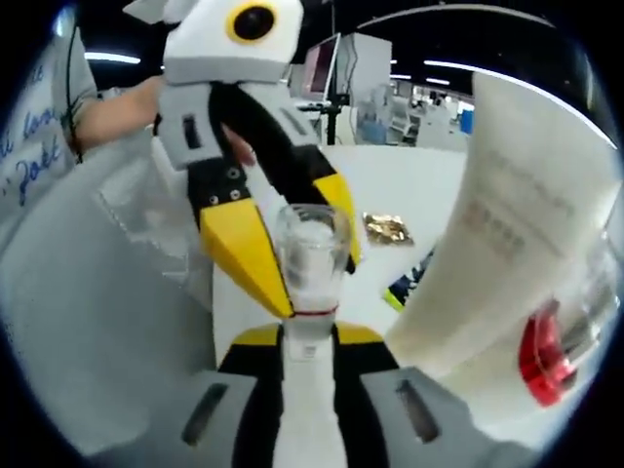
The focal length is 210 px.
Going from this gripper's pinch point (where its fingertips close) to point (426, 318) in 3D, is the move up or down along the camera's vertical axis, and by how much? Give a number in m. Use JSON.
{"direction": "up", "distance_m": 0.017}

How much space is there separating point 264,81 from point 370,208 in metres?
0.25

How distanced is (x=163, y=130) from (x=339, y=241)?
92mm

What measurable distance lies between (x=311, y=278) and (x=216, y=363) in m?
0.13

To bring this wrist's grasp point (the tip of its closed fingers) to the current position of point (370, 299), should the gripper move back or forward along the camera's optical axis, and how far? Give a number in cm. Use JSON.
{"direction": "forward", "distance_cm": 5.8}

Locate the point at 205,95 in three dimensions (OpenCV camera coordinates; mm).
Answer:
(-56, -75, 81)

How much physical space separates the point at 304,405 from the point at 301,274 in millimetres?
117

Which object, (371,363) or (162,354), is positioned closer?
(371,363)

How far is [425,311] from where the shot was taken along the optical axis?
7.6cm

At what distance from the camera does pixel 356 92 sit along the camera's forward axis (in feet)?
11.18

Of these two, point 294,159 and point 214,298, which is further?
point 214,298

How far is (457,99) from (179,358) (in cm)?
601.6

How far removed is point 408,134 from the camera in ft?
8.96

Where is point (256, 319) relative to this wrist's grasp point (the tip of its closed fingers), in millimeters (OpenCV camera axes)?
(-59, 23, 41)

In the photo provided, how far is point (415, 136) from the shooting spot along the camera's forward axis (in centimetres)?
266.3

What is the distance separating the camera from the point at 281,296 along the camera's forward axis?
2.82 inches

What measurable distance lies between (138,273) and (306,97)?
76.6 centimetres

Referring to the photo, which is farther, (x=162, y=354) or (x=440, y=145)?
(x=440, y=145)

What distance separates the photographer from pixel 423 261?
0.723 ft

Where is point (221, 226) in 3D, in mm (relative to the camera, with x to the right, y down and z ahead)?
(-31, -2, 67)

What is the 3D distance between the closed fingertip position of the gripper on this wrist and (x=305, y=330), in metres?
0.04

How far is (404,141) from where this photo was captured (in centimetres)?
290.3

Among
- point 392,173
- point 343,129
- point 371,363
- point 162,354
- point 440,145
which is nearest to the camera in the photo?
point 371,363

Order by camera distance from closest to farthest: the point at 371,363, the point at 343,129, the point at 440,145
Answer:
1. the point at 371,363
2. the point at 343,129
3. the point at 440,145

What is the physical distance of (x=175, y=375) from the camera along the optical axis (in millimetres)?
115

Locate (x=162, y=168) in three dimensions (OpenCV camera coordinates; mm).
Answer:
(-64, -28, 69)

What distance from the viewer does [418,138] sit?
2439 mm
